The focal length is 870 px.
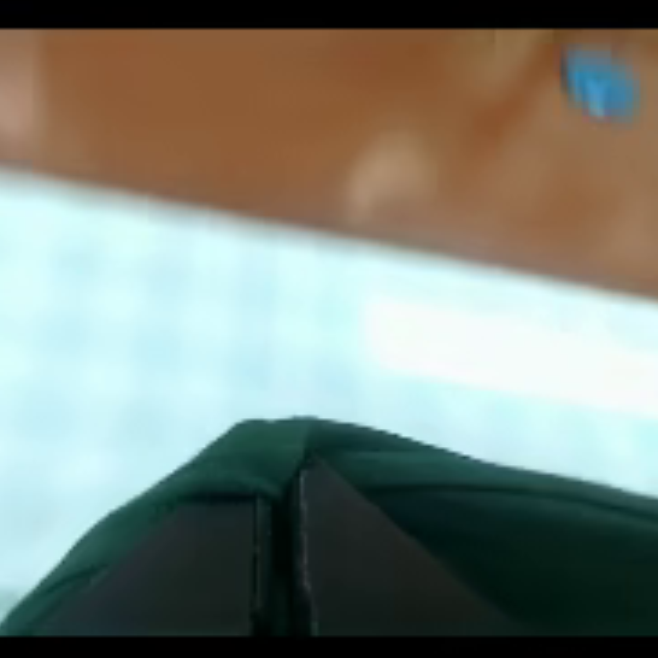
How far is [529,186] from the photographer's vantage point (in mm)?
878

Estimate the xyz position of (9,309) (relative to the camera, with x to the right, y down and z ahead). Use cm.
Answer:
(-24.4, -1.5, 65.3)

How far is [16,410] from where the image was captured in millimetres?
611

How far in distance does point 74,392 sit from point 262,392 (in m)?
0.146

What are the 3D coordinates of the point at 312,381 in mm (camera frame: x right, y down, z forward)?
(-13, 43, 707)

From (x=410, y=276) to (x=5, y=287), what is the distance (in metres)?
0.351

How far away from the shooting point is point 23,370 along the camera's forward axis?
62.9 cm

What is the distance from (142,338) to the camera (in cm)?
67.5

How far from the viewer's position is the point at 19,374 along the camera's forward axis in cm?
62.7

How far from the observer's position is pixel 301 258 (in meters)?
0.770

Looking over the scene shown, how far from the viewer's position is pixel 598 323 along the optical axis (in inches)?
32.92

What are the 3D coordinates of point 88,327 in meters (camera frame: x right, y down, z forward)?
(-0.186, -0.001, 0.665)

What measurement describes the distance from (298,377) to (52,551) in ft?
0.777

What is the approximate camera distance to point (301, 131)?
0.822 m

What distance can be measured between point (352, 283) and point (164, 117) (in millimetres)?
227

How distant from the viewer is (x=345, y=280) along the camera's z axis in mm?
772

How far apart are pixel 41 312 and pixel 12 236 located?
7.5 cm
